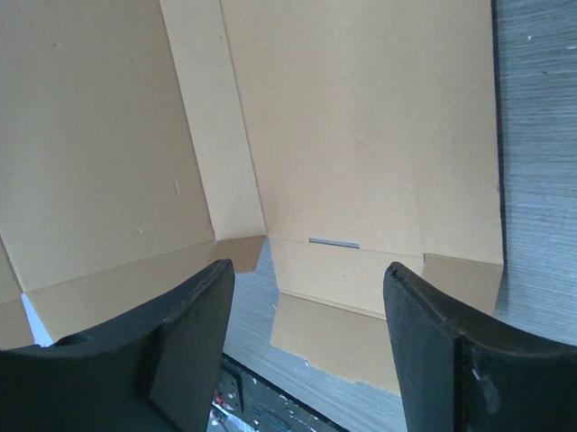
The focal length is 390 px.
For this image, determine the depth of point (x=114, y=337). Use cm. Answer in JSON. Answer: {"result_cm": 7.7}
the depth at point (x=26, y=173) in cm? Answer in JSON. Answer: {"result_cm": 35.2}
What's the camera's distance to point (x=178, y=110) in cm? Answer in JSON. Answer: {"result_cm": 43.2}
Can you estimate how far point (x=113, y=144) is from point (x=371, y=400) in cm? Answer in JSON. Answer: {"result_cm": 36.0}
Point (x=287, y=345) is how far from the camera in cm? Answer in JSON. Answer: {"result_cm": 41.2}
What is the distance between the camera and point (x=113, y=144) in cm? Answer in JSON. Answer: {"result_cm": 39.2}
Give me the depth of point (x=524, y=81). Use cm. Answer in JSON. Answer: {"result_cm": 21.0}
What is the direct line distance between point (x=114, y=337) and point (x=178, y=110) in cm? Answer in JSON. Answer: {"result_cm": 39.0}
